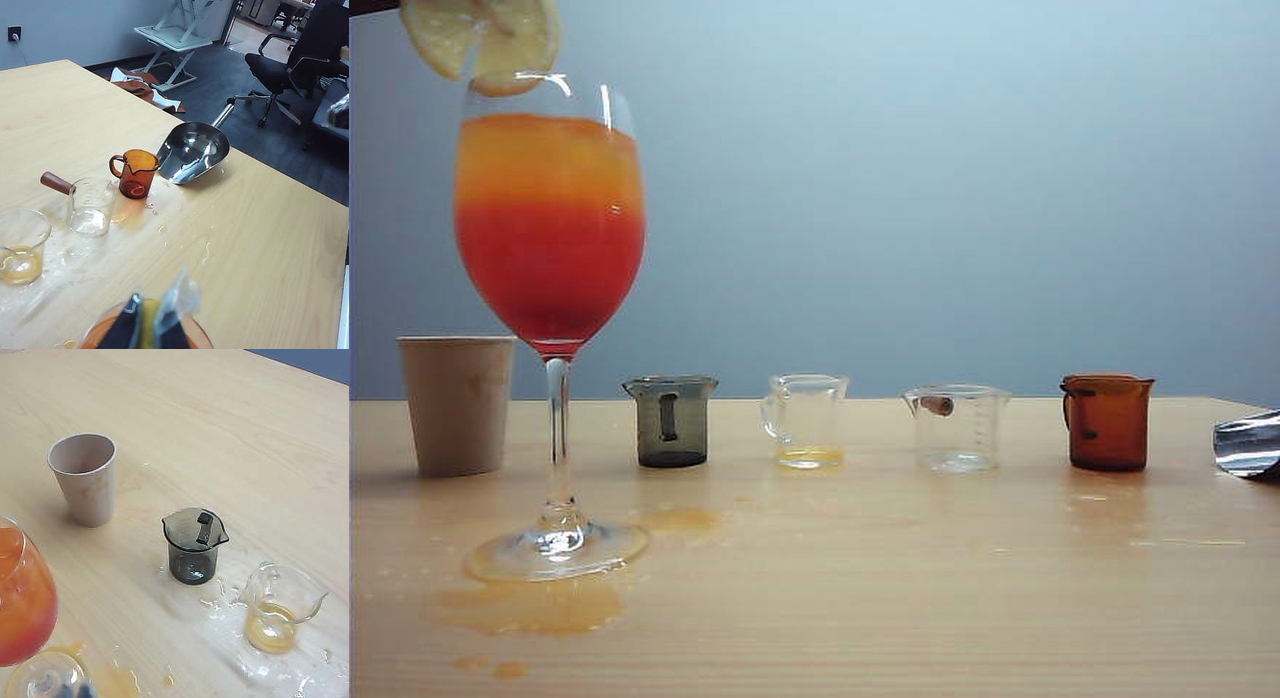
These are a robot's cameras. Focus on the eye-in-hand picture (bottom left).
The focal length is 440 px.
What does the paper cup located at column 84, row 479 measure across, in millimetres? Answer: approximately 63 millimetres
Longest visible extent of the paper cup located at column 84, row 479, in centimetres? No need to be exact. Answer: approximately 11 centimetres
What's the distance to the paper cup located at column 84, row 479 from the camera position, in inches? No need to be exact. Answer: approximately 18 inches
